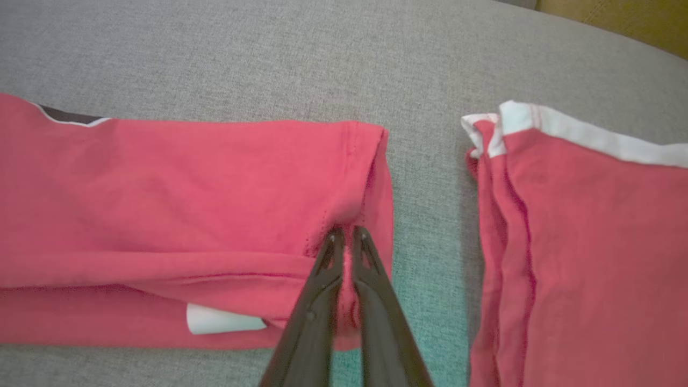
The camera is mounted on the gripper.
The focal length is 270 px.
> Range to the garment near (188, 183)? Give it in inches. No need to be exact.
5 in
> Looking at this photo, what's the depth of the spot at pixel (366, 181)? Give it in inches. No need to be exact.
4 in
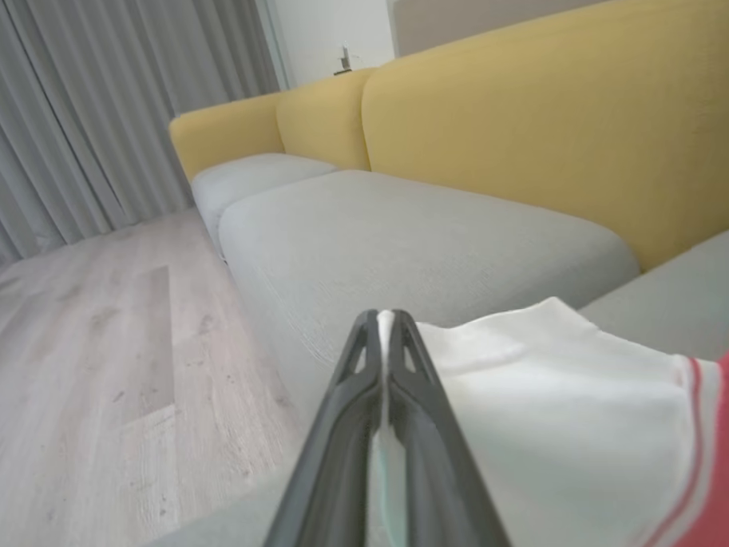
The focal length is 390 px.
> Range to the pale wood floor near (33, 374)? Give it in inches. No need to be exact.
51 in
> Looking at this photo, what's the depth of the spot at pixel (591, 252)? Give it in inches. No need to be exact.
22 in
